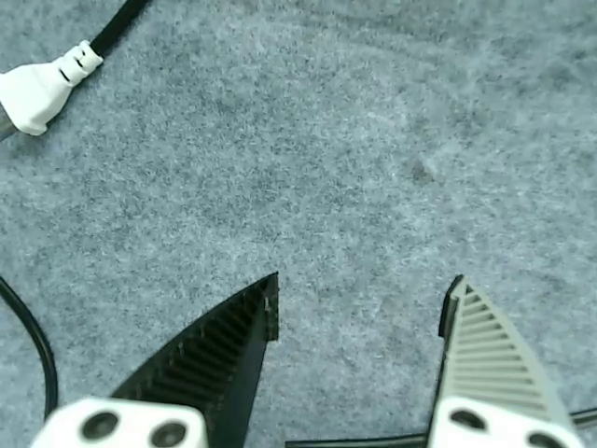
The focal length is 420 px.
Say the depth of point 114,280. Use inches. Tell me briefly.
=> By my estimate, point 114,280 is 6.3in from the camera.
What's the range from the camera to point 376,119? Use inches. Tell me briefly.
=> The distance between the lens and point 376,119 is 5.5in.
What's the depth of point 246,280 in this frame? Use inches. Tell me briefly.
=> The depth of point 246,280 is 6.0in.
Is the distance from the camera to point 501,122 greater than the distance to point 65,310? Return a boolean.
=> false
What depth would a depth sensor at the camera report for point 553,295? Use inches. Tell me briefly.
=> From the lens, point 553,295 is about 5.7in away.
